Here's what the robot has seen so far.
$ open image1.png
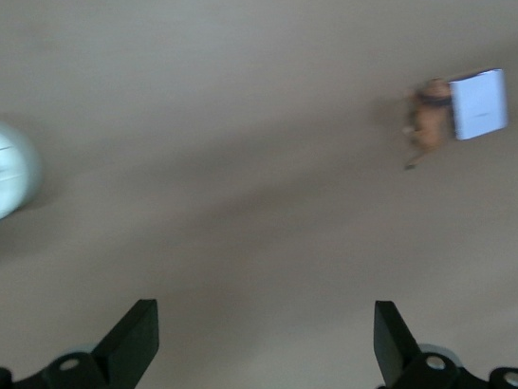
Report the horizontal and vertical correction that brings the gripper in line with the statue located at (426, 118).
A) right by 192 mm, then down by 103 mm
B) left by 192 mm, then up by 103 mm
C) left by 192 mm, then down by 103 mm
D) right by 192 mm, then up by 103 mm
D) right by 192 mm, then up by 103 mm
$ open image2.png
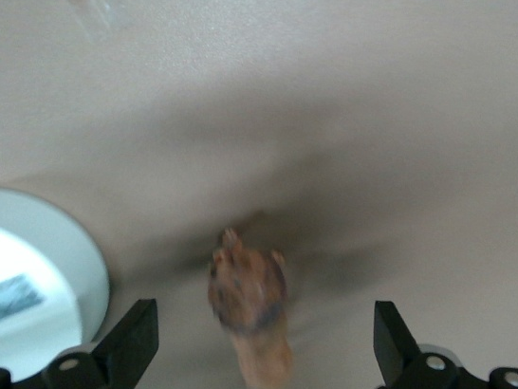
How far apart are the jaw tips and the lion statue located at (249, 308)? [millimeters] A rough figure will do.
11 mm
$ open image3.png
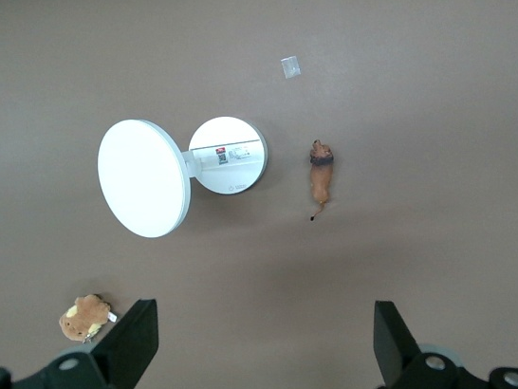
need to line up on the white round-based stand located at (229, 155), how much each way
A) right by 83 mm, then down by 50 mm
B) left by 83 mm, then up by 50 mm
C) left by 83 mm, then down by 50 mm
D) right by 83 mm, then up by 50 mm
B) left by 83 mm, then up by 50 mm
